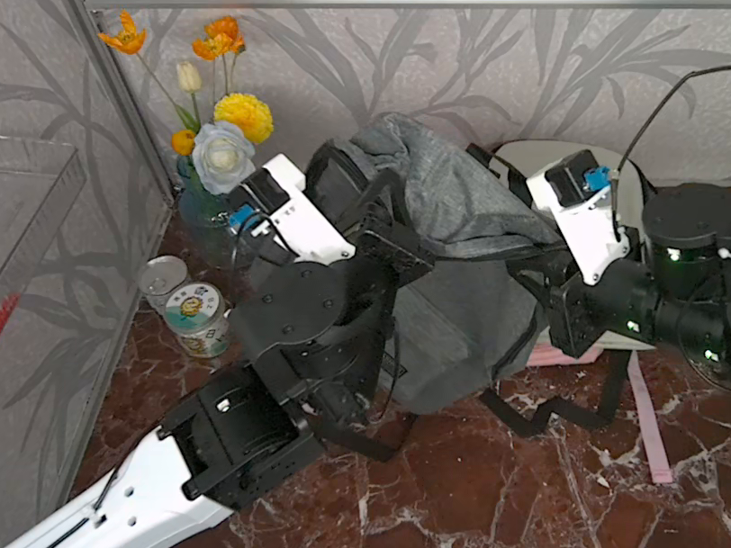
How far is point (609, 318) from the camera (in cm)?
48.8
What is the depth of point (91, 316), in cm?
103.0
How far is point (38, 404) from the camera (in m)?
0.908
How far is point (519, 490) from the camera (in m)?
0.879
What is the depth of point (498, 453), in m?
0.914
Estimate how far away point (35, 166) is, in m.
0.905
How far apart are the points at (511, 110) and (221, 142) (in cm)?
52.5
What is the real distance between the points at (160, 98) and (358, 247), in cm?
81.3
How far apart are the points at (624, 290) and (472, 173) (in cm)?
15.5
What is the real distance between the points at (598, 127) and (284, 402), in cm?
90.9
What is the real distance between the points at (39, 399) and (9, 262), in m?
0.340
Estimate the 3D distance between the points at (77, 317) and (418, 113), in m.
0.631
